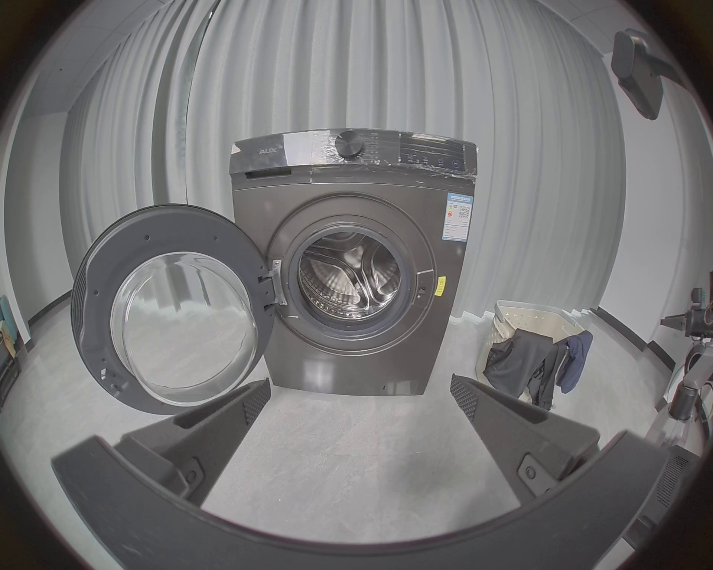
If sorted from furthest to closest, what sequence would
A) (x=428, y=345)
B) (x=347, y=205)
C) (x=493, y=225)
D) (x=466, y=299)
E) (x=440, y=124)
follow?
1. (x=466, y=299)
2. (x=493, y=225)
3. (x=440, y=124)
4. (x=428, y=345)
5. (x=347, y=205)

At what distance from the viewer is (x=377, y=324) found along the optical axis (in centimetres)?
53.2

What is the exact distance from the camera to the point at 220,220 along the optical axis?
32.2 centimetres

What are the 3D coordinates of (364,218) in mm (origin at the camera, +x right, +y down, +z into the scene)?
(21, -152, 427)

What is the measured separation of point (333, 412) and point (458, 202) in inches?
29.67

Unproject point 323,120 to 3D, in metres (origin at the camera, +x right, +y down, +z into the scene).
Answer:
(-0.152, -0.778, 0.739)

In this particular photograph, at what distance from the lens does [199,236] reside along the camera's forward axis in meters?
0.294

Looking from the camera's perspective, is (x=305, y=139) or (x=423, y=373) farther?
(x=423, y=373)

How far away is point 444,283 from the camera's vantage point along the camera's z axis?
1.555ft

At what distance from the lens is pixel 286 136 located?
353 mm

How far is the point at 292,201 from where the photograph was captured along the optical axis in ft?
1.346

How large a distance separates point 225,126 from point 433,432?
5.518 feet

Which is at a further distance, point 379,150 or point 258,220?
point 258,220

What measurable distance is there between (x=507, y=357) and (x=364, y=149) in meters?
0.706

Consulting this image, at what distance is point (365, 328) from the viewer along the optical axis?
1.797 ft

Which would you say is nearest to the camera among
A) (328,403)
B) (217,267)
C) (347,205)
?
(217,267)

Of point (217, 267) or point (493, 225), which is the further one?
point (493, 225)

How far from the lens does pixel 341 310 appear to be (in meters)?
0.601

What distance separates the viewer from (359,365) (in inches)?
23.61

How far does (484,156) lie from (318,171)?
3.139 feet

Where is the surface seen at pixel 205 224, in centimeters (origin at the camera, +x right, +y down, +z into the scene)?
(-28.0, -11.2, 29.7)

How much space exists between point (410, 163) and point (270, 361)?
71.9cm

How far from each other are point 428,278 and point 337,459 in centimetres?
59.6
